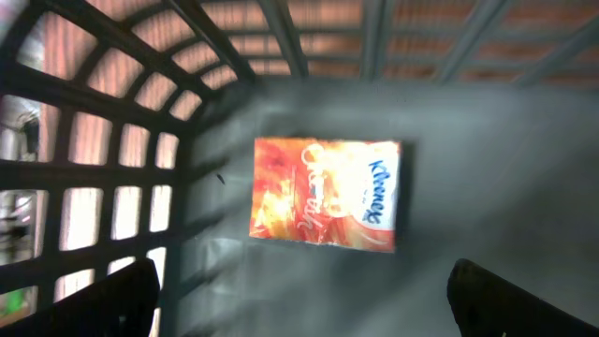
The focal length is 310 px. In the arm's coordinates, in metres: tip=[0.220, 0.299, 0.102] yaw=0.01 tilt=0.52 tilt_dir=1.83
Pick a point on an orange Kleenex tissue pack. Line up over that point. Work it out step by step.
Orange Kleenex tissue pack: pixel (325, 196)
Going straight down, the gripper lands at: (316, 241)
Gap right in the picture ~ 0.004 m
Gap up in the picture ~ 0.023 m
Picture right, in the arm's axes = (cos(yaw), sin(yaw)) = (cos(0.01), sin(0.01)) = (1.000, 0.010)
Picture up, in the arm's axes = (-sin(yaw), cos(yaw)) = (-0.010, 1.000)
Move = gap right * picture right + gap up * picture up = 0.004 * (1.000, 0.010) + 0.023 * (-0.010, 1.000) = (0.004, 0.023) m
Goal = tip + move = (0.220, 0.299) + (0.004, 0.023) = (0.224, 0.322) m
Distance to move = sqrt(0.004**2 + 0.023**2) = 0.023 m
Lined up before the move (within 0.02 m)? 0.023 >= 0.02, so no
